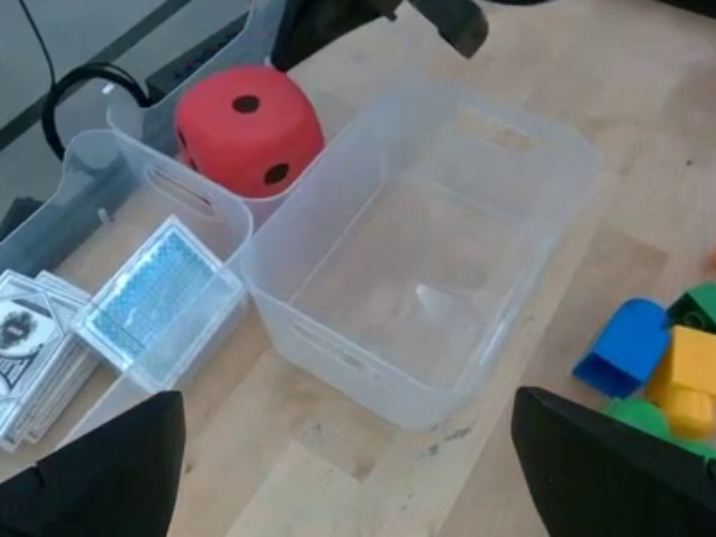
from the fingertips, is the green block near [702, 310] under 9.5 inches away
No.

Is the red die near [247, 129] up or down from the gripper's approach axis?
Up.

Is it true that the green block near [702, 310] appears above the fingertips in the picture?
Yes.

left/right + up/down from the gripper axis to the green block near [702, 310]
9.1 inches to the right and 2.4 inches down.

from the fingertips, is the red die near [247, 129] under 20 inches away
Yes.

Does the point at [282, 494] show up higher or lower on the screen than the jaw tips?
Lower.

